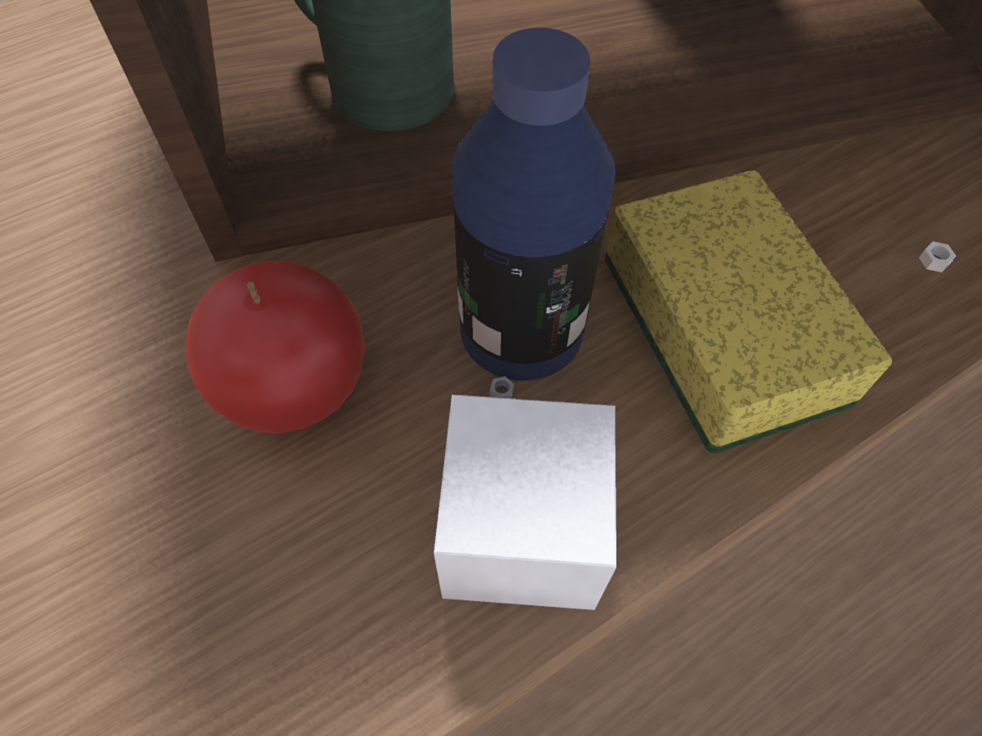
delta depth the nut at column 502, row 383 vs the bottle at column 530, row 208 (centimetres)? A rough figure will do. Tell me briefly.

About 9 cm.

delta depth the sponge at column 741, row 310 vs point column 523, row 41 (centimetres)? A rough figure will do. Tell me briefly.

About 8 cm.

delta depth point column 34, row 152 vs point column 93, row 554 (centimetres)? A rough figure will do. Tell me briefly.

About 11 cm.

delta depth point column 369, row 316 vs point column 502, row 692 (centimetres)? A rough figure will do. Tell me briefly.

About 8 cm.

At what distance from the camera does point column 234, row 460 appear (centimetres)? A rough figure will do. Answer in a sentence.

It's 33 cm away.

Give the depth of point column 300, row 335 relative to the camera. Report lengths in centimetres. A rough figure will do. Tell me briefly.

Around 29 cm.

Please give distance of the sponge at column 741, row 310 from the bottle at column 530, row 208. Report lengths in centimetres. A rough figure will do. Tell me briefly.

roughly 12 cm

